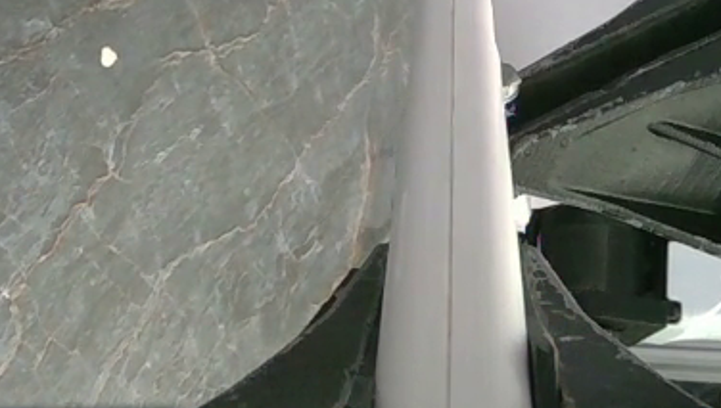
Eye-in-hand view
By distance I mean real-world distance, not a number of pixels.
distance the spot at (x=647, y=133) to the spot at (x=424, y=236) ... 9.0 centimeters
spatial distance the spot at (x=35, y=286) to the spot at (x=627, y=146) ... 16.7 centimeters
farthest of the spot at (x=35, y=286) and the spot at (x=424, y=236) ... the spot at (x=35, y=286)
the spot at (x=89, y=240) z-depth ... 26.3 centimeters
